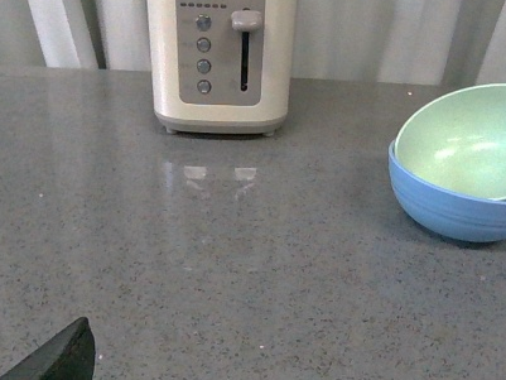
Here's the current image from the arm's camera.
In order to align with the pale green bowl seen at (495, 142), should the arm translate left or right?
right
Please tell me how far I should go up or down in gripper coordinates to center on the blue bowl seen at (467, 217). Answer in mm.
down 110 mm
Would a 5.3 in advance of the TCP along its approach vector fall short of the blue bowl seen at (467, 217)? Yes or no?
yes
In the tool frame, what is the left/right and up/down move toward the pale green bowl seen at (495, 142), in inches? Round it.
right 8 in, down 3 in
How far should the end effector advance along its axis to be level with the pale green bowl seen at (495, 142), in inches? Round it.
13 in
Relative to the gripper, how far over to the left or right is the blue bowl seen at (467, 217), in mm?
right 153 mm
